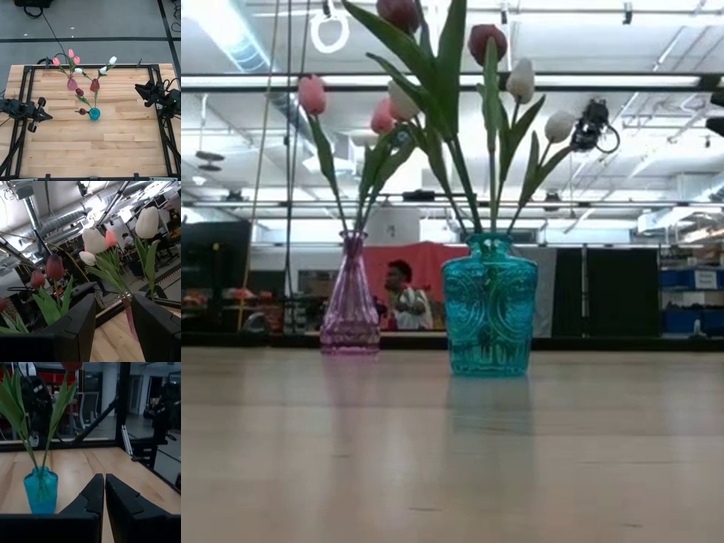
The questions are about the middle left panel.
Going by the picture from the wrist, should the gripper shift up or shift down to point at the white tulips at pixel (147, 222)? up
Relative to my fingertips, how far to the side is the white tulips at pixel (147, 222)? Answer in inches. 2.3 inches right
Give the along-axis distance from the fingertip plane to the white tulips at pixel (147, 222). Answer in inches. 5.9 inches
